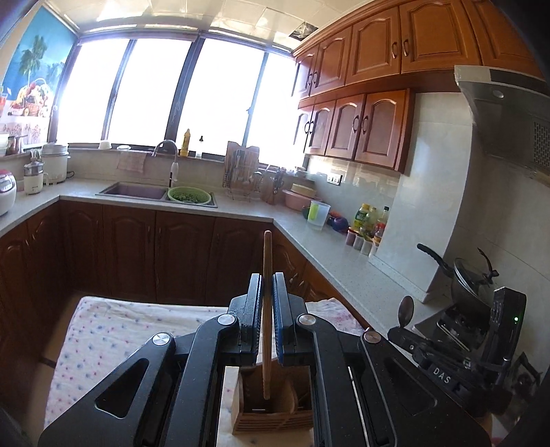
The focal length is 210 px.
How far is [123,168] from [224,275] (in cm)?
116.6

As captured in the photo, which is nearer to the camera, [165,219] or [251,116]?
[165,219]

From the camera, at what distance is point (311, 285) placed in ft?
2.86

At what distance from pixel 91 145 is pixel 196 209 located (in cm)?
131.6

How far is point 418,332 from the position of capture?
17.63 inches

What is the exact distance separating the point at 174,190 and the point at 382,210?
53.20 inches

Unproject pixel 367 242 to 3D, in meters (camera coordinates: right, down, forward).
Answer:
(0.543, 0.086, 1.021)

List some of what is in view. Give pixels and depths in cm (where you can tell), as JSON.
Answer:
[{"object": "sink", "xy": [138, 191], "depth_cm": 135.8}, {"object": "wooden chopstick", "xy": [267, 261]}, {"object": "wooden utensil caddy", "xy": [272, 418]}, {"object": "wok", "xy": [471, 279]}]

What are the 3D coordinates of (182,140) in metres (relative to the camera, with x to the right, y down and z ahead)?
(-0.675, -0.695, 1.546)

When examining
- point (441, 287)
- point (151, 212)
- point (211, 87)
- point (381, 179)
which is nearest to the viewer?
point (441, 287)

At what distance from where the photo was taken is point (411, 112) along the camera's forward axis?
70.3 cm

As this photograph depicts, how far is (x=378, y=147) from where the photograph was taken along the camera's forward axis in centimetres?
89.1

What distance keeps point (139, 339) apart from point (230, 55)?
214.8cm

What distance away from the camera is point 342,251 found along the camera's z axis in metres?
1.02

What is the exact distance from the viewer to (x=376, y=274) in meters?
0.83

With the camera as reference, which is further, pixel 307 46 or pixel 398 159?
pixel 307 46

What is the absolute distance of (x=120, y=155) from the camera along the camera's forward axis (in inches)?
52.93

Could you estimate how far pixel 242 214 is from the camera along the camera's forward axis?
1274 millimetres
